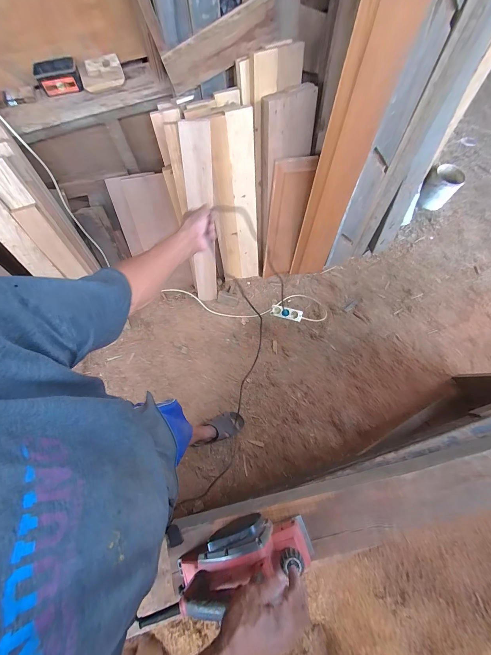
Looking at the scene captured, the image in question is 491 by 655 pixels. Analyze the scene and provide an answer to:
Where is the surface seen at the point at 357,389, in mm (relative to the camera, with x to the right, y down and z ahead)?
(560, 327, 1292)

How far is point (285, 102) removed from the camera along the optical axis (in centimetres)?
99.7

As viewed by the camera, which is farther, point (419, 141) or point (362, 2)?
point (419, 141)

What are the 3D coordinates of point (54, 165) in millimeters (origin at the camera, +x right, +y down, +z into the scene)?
(-843, -703, 1135)

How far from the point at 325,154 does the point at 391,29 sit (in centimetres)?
33.1

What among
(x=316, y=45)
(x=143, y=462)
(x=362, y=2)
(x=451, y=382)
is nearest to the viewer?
(x=143, y=462)

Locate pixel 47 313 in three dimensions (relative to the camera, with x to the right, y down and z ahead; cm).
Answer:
(-19.9, -1.2, 24.5)

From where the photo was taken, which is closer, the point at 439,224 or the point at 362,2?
the point at 362,2

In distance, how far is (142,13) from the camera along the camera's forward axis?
33.85 inches

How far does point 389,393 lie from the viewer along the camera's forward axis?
1309 millimetres

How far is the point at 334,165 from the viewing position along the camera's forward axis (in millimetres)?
1100

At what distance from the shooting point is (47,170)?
3.434 ft

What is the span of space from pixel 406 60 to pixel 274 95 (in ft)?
1.317

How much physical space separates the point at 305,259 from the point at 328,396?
0.739 m

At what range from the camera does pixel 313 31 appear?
1.043 meters

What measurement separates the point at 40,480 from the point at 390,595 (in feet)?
2.968

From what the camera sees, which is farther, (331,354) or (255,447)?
(331,354)

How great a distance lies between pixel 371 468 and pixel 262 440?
2.239 ft

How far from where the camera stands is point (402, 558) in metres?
0.714

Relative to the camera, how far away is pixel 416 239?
65.04 inches

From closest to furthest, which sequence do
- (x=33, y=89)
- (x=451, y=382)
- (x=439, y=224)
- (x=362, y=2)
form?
(x=362, y=2)
(x=33, y=89)
(x=451, y=382)
(x=439, y=224)

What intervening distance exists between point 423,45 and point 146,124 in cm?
98.1

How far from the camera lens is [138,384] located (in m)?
1.297
